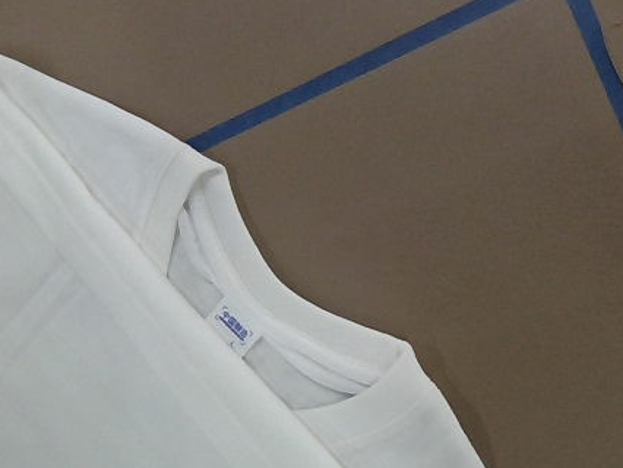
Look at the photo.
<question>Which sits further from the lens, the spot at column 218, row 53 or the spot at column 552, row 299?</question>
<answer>spot at column 218, row 53</answer>
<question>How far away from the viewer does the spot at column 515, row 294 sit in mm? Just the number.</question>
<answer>327</answer>
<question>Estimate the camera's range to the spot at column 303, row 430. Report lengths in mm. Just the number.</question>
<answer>358</answer>
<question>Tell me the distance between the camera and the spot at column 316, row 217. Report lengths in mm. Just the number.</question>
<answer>365</answer>
